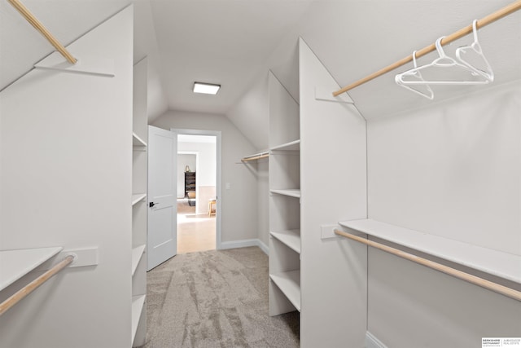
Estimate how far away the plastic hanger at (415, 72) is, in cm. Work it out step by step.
Edge pixels: (397, 73), (432, 99)
Actual span ≈ 25.6 cm
Apparent span = √((432 − 397)² + (99 − 73)²) = 44 px
Focal length ≈ 220 px
Depth = focal length × actual span ÷ apparent span = 220 × 25.6 ÷ 44 = 128.0 cm
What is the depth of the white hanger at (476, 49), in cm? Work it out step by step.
Edge pixels: (473, 21), (492, 81)
Actual span ≈ 29.8 cm
Apparent span = √((492 − 473)² + (81 − 21)²) = 63 px
Depth = focal length × actual span ÷ apparent span = 220 × 29.8 ÷ 63 = 104.1 cm
